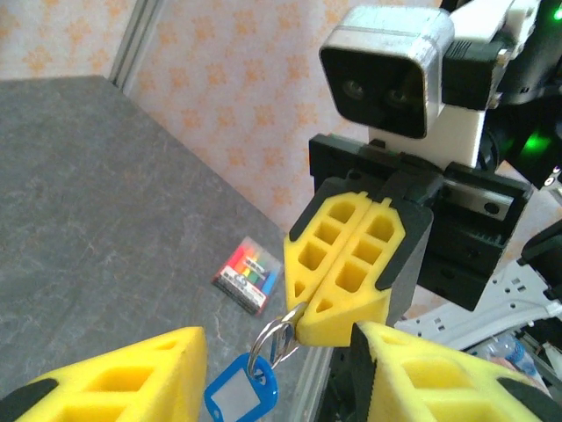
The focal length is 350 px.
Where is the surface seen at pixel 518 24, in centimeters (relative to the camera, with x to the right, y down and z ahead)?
(8.2, -6.3, 11.6)

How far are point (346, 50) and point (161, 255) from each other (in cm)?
48.2

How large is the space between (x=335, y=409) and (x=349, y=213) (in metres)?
0.464

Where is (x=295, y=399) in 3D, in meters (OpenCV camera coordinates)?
(0.027, 0.274, 0.502)

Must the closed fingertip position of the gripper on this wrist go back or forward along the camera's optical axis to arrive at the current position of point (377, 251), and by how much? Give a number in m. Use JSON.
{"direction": "forward", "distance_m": 0.045}

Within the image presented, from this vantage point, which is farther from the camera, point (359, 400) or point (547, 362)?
point (547, 362)

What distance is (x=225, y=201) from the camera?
2.409 ft

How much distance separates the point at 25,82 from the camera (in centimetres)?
62.6

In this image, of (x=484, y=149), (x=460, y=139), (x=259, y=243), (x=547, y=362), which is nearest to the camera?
(x=460, y=139)

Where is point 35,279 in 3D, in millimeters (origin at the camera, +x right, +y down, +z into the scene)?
(-286, 80, 405)

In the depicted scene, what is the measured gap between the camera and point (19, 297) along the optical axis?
383 millimetres

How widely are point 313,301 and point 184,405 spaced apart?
2.78 inches

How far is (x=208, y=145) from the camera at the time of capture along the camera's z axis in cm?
84.0

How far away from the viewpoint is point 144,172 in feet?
2.126

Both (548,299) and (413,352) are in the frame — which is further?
(548,299)

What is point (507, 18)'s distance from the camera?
0.381 ft

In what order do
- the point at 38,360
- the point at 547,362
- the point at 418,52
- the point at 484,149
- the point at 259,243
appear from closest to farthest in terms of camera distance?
the point at 418,52 → the point at 484,149 → the point at 38,360 → the point at 259,243 → the point at 547,362

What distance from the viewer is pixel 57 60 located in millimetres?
670

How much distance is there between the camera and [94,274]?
453mm

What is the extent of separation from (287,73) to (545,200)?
54.5 centimetres

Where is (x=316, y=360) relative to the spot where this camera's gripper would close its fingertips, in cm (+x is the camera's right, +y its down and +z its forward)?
(6.5, 21.5, 48.3)

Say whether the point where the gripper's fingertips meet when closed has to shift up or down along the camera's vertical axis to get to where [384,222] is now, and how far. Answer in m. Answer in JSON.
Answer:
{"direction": "up", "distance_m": 0.030}

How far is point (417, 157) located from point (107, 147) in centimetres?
61.3

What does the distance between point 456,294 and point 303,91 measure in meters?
0.620

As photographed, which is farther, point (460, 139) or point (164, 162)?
point (164, 162)

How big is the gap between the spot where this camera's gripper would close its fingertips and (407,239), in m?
0.069

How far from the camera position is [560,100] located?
0.196 m
